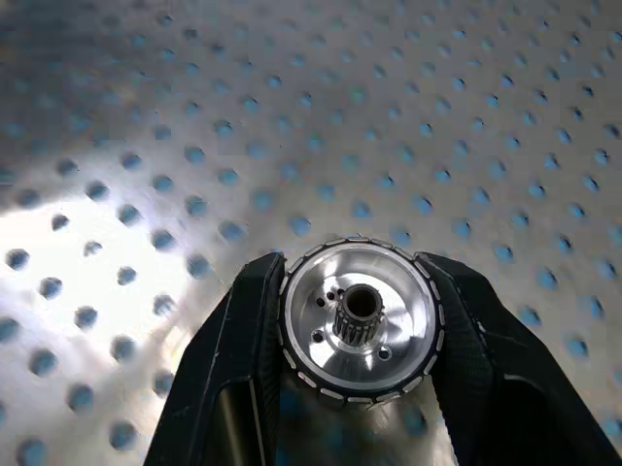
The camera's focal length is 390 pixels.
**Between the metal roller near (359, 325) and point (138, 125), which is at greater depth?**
Point (138, 125)

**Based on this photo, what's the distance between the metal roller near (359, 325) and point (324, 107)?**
About 9.7 cm

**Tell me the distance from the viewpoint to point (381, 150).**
About 14.1 cm

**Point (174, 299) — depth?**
About 11.5 cm

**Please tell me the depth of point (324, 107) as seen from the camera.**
About 14.9 cm

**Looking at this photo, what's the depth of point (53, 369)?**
About 10.4 cm

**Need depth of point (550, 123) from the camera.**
About 14.9 cm

